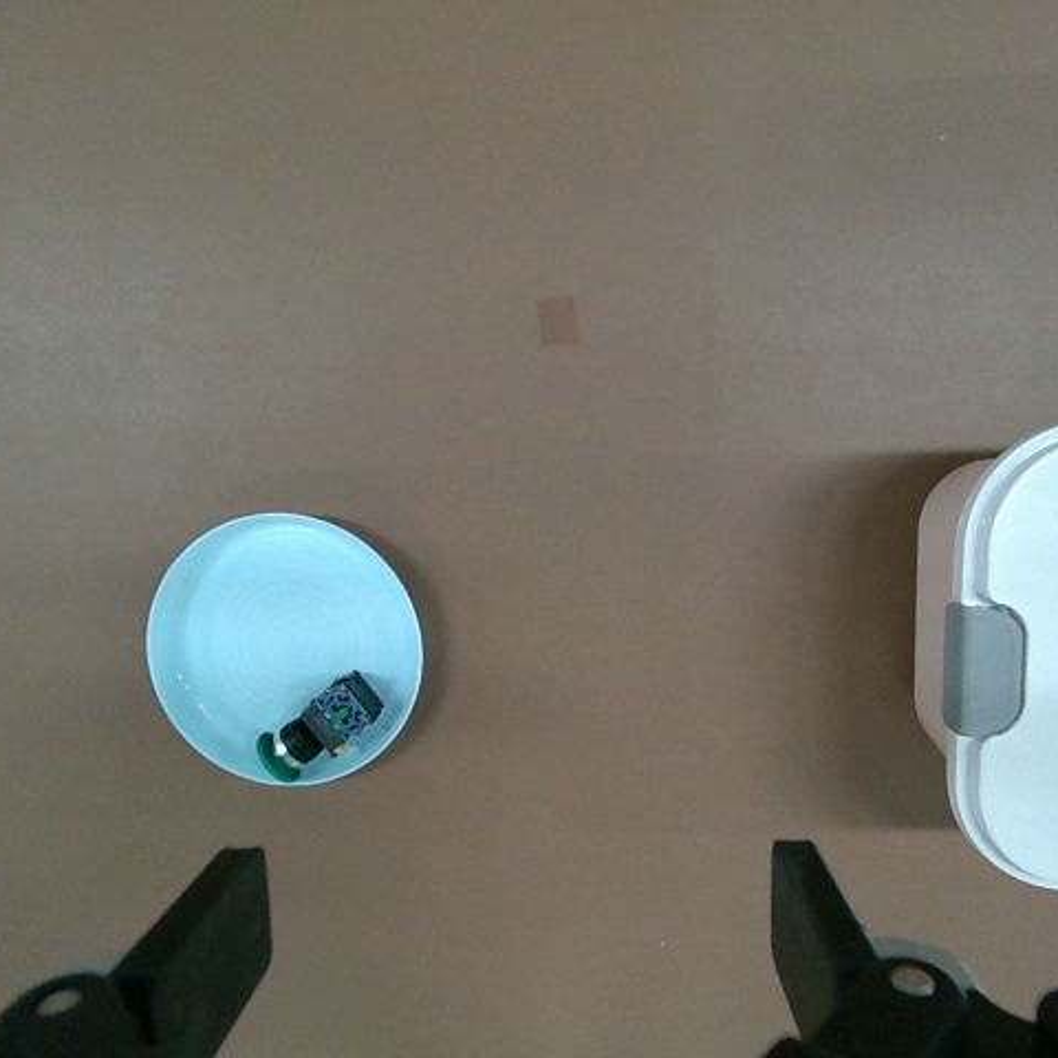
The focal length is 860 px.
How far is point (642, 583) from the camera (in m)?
0.566
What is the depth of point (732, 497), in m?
0.556
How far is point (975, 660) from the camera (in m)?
0.412
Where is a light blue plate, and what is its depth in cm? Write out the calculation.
Position in the image: (276, 605)
Edge pixels: (148, 649), (422, 649)
Size in the image = 422 − 148 = 274 px
Actual size ≈ 18.6 cm
Depth = focal length × actual size ÷ size in the image = 860 × 18.6 ÷ 274 = 58.4 cm
